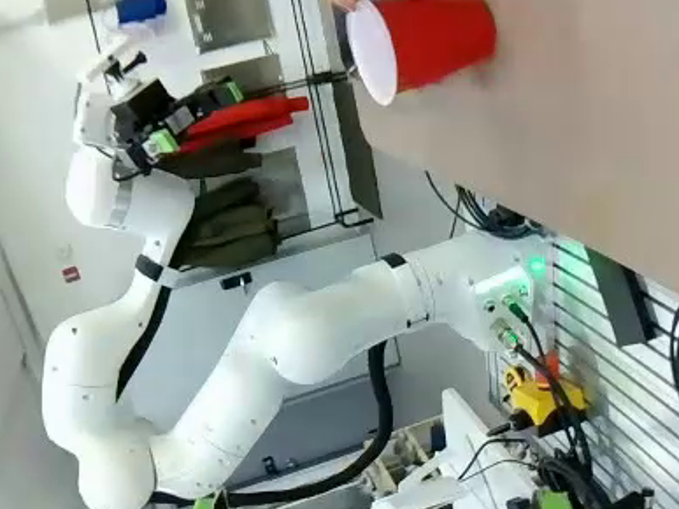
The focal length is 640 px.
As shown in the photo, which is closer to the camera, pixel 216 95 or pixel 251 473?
pixel 216 95

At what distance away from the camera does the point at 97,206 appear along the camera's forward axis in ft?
2.471

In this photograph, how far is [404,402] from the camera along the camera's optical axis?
482.2 cm

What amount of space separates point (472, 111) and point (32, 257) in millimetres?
3887

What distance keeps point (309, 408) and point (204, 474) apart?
4.160m

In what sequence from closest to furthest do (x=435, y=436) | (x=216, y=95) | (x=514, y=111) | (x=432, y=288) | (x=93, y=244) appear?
(x=514, y=111) < (x=216, y=95) < (x=432, y=288) < (x=435, y=436) < (x=93, y=244)

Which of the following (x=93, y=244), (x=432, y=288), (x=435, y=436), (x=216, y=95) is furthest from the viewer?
(x=93, y=244)

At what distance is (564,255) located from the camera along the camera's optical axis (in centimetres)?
78.1

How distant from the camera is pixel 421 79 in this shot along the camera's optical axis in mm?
520

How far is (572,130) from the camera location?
0.466 meters

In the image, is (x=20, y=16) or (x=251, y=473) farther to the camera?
(x=251, y=473)

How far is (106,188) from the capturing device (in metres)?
0.751

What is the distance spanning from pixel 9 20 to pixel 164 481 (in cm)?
371.9

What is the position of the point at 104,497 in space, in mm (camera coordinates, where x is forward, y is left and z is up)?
(765, 318, -314)

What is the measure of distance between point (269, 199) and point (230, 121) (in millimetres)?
624

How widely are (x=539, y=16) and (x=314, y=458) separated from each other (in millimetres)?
4890

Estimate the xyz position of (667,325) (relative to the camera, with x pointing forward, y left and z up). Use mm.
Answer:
(616, -350, -69)

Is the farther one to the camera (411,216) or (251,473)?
(251,473)

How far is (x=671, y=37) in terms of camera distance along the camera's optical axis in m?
0.333

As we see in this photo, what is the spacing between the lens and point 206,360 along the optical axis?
4.543 metres

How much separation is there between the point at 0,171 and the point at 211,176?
139.0 centimetres

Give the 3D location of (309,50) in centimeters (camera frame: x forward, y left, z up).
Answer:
(423.2, 21.2, 140.7)

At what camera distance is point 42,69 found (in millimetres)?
3627
